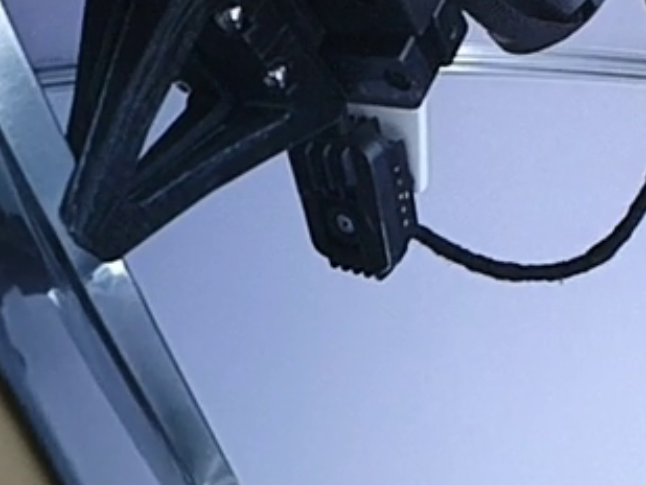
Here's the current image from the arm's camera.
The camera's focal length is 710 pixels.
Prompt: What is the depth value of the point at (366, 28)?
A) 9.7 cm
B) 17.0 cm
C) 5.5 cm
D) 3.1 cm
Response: B

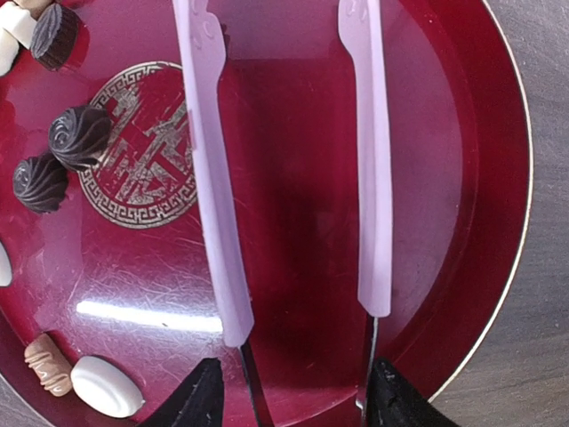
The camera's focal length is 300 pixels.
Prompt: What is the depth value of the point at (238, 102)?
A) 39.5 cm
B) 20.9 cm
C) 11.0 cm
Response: C

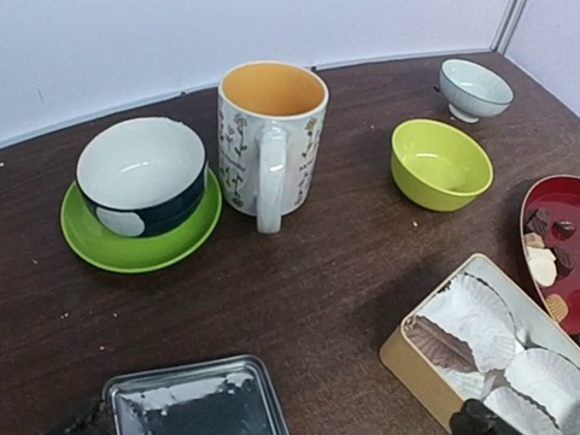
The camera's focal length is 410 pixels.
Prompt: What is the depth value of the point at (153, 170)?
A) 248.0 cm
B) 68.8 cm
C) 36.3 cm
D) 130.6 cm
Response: C

